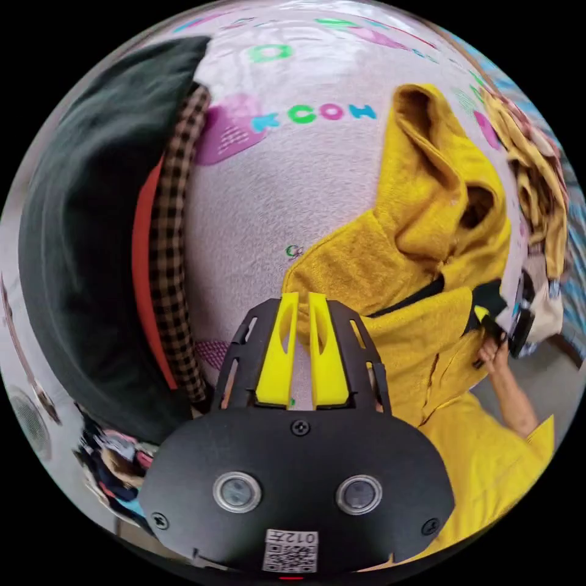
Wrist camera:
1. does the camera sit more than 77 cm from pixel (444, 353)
No
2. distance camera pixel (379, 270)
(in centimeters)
23.2 cm
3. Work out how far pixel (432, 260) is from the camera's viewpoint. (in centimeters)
23.7 cm
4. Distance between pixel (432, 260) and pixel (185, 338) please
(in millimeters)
447 mm
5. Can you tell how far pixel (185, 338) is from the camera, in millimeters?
255 mm
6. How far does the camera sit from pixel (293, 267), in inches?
9.9 in
